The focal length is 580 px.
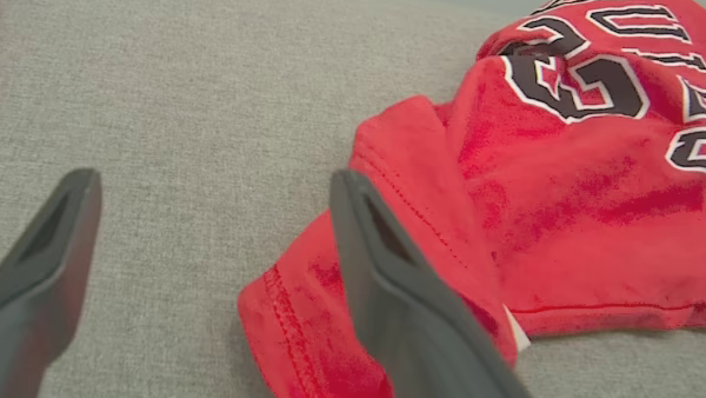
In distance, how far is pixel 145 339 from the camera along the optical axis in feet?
0.602

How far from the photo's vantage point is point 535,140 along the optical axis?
11.87 inches

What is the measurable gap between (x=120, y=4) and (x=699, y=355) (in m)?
0.335

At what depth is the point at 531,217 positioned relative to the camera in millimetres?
256

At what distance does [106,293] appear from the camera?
0.617 ft

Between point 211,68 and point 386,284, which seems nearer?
point 386,284

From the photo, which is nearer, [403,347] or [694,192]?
[403,347]

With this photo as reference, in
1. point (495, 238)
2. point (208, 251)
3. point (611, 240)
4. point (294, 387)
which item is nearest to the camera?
point (294, 387)

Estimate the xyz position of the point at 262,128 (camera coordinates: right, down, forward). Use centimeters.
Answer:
(-4.2, -3.4, 27.5)

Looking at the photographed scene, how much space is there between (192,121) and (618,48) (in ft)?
0.751

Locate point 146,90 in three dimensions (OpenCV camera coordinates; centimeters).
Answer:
(-10.1, -5.4, 27.1)

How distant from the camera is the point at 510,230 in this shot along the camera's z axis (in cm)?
24.8

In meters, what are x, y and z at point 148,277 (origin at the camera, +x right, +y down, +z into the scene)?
(-0.072, 0.029, 0.198)

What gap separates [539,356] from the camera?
23.4cm

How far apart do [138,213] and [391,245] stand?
152 mm

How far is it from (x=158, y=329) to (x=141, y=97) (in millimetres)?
128

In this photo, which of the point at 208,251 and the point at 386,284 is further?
the point at 208,251

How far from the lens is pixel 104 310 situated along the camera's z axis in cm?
18.4

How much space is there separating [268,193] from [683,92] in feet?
0.681

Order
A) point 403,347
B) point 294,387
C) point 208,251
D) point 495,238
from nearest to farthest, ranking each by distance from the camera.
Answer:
point 403,347, point 294,387, point 208,251, point 495,238

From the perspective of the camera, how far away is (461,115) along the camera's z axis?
0.879 feet

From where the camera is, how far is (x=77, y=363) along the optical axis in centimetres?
16.9

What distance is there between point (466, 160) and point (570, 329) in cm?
7.8
